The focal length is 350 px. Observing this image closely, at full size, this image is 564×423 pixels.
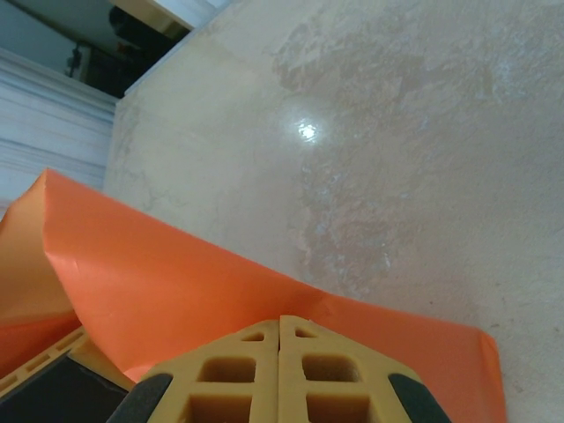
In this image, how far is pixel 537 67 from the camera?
20.1cm

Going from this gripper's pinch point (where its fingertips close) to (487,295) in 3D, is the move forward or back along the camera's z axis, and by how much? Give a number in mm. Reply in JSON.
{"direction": "forward", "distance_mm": 101}

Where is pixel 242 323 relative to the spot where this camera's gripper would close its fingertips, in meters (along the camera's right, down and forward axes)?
(-0.011, -0.002, 0.003)

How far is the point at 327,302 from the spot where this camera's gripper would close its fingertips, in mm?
17

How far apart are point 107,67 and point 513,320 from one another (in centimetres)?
313.9

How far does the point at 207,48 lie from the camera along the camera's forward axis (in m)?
0.488

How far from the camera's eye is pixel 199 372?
6.6cm

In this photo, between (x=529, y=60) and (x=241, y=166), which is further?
(x=241, y=166)

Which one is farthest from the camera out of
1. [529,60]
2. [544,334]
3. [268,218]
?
[268,218]

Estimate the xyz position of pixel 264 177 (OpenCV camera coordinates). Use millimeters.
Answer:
(-15, -32, 346)

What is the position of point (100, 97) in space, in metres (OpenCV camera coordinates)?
(-0.366, -0.229, 0.705)

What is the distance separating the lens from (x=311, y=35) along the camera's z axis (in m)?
0.342

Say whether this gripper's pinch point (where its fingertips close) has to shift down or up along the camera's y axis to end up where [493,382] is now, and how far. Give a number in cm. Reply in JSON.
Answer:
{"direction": "down", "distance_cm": 5.8}

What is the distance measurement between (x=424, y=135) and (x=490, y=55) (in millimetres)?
62

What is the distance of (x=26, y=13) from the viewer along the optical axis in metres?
2.502

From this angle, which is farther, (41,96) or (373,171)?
(41,96)

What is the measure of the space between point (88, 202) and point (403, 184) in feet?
0.672

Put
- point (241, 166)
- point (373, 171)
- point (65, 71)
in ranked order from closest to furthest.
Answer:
point (373, 171), point (241, 166), point (65, 71)

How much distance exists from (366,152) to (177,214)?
0.271 metres

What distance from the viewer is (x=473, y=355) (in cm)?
18.6

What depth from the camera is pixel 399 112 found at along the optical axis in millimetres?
257

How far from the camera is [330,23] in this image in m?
0.327

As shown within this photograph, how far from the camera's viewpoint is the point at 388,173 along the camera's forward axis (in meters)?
0.254

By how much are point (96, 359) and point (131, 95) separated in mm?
636

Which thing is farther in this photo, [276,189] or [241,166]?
[241,166]

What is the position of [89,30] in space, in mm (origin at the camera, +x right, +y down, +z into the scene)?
(-1421, -1335, 2566)

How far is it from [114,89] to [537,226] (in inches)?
120.79
